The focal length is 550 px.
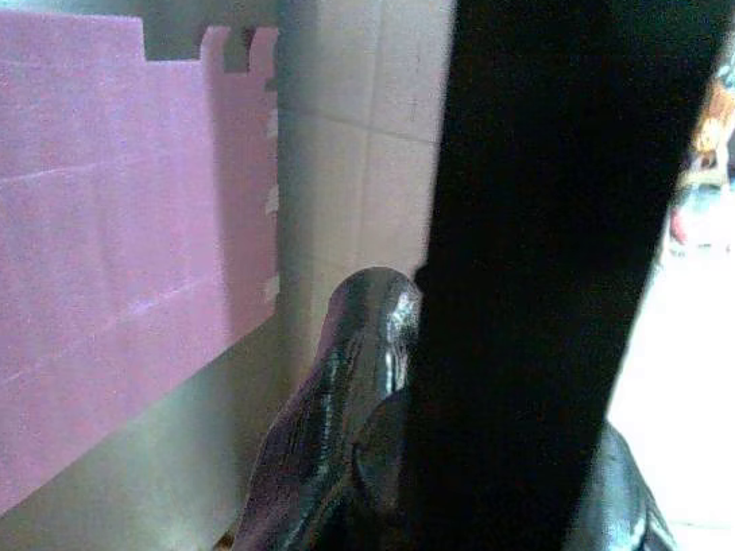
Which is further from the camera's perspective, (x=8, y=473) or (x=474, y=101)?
(x=8, y=473)

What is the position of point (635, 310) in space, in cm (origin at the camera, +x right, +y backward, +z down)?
(2.5, -5.0, 0.3)

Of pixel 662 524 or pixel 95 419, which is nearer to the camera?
pixel 662 524

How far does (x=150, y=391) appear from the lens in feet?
2.164

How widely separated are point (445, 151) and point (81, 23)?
0.531 meters

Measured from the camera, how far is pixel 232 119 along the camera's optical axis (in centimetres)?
65.7

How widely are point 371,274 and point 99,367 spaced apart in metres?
0.565

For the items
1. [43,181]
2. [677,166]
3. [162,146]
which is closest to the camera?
[677,166]

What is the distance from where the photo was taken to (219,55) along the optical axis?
0.617 metres

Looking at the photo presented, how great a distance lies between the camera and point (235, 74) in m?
0.648

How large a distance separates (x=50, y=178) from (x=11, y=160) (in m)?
0.034

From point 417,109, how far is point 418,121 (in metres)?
0.016

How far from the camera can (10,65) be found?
0.433 meters

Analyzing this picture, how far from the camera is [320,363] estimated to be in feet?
0.256

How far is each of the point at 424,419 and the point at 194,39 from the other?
0.622m

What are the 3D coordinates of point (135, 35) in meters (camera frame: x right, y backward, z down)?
(-0.214, -0.522, -0.222)

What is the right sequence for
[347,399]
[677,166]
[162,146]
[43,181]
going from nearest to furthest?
1. [677,166]
2. [347,399]
3. [43,181]
4. [162,146]

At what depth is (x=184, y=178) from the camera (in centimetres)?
60.9

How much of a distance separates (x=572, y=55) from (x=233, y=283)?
2.367 ft

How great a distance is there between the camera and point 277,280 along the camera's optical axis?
0.843 meters

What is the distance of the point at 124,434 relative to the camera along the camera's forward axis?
2.119 ft

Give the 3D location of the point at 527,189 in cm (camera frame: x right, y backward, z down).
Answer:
(1.5, -4.9, -0.8)
